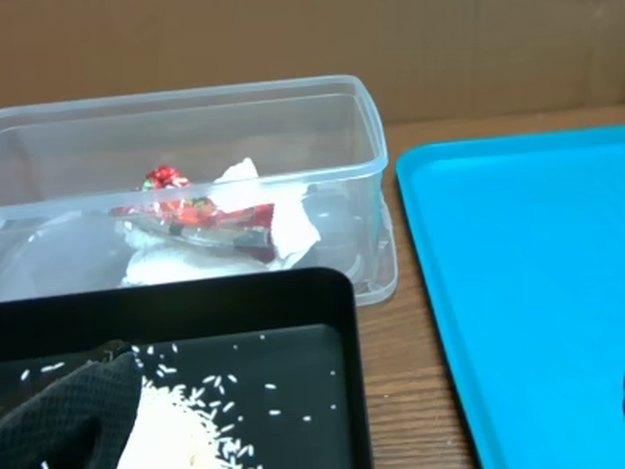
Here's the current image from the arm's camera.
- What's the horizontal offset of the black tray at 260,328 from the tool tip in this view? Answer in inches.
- 3.2in to the left, more or less.
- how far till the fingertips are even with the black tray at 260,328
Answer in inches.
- Roughly 7.4in ahead of the tips.
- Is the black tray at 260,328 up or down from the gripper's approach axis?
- It's down.
